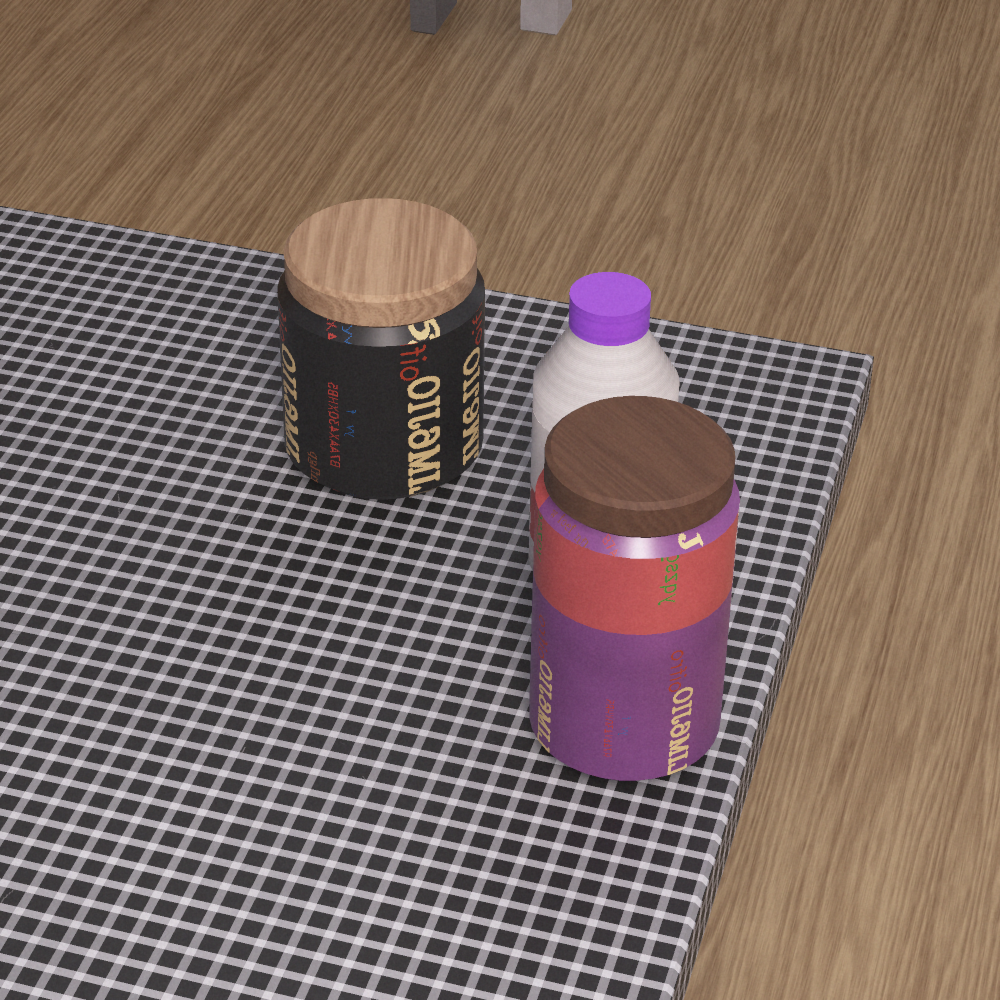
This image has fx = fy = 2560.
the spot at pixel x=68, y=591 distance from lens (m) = 0.99
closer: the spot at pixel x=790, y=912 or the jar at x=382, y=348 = jar at x=382, y=348
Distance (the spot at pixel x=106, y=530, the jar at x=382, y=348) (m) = 0.14
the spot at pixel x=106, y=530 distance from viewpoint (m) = 1.03
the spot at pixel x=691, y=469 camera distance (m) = 0.85
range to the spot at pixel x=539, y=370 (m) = 0.96
